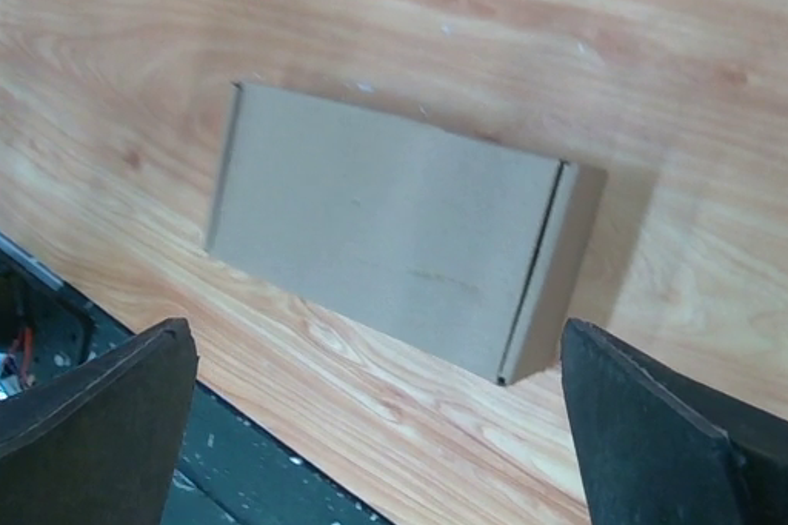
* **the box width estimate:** 9.1 cm
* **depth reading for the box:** 28.0 cm
